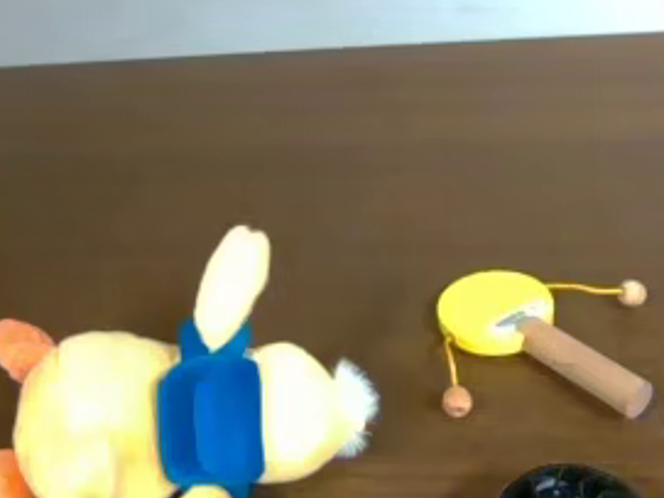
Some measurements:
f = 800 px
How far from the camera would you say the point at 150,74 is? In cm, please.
I'd estimate 64.2 centimetres.
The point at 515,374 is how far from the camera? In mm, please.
It's 326 millimetres away.
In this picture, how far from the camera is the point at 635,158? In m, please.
The camera is 0.445 metres from the point at 635,158.
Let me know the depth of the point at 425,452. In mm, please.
I'd estimate 299 millimetres.
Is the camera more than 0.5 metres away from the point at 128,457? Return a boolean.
False
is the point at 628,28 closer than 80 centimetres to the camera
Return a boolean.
True
